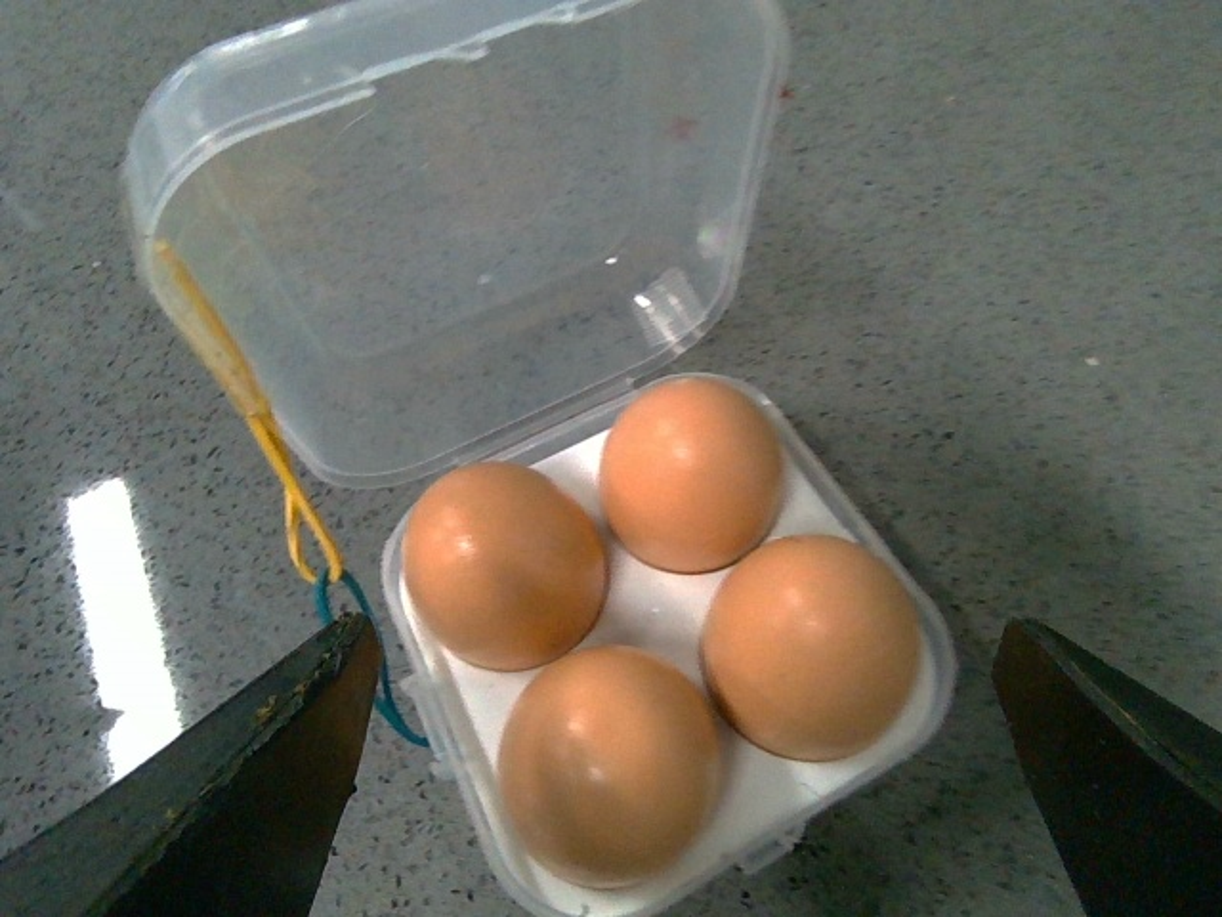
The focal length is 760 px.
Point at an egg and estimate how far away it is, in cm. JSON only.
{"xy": [812, 629], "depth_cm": 13.3}
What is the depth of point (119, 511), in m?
0.220
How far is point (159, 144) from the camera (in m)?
0.092
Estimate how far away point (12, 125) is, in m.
0.329
